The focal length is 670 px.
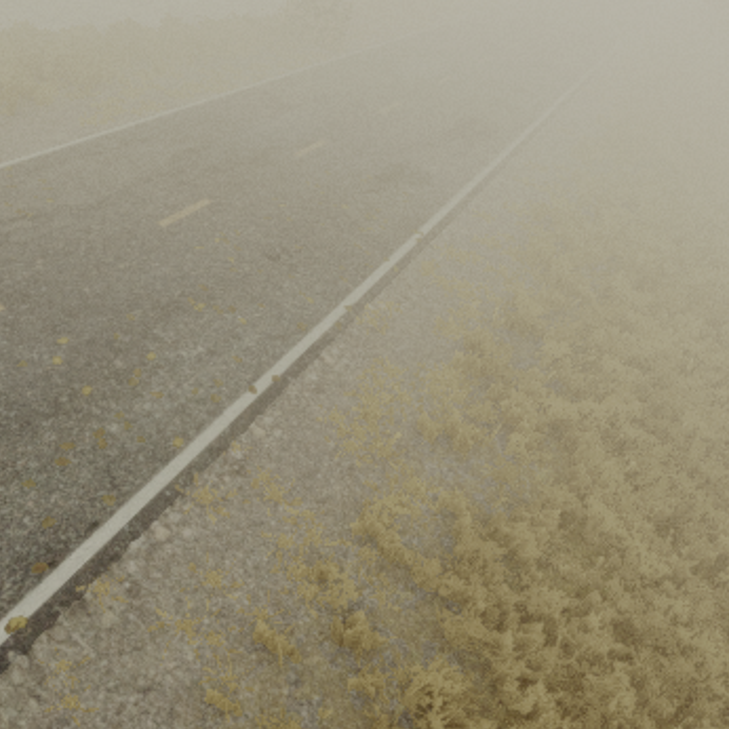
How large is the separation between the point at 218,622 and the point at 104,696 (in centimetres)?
123

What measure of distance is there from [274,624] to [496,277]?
8936mm

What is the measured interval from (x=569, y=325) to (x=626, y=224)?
748cm

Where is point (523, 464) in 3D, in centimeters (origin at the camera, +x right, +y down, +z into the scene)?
(212, 135, 988)

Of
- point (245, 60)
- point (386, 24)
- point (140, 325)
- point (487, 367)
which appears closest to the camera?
point (140, 325)

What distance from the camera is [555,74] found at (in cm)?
2909

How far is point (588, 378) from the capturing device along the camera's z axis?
39.1 feet

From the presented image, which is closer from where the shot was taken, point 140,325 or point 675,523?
point 140,325

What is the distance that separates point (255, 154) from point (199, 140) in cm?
140

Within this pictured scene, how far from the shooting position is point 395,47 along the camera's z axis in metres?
26.8

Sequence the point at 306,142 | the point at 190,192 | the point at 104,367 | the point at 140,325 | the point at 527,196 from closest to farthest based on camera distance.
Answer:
the point at 104,367 → the point at 140,325 → the point at 190,192 → the point at 306,142 → the point at 527,196

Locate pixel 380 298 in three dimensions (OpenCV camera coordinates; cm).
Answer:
(22, -123, 1225)

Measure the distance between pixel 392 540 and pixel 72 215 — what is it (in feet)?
25.7

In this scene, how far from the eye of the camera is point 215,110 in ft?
55.4

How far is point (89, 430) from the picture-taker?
781cm

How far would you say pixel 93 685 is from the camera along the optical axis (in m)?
5.97

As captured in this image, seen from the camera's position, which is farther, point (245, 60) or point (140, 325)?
point (245, 60)

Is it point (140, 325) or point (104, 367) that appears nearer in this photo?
point (104, 367)

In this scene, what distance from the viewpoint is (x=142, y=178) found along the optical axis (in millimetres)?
12917

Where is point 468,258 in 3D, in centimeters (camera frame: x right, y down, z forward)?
(206, -224, 1431)

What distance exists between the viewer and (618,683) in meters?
7.47

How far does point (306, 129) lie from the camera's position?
17163mm
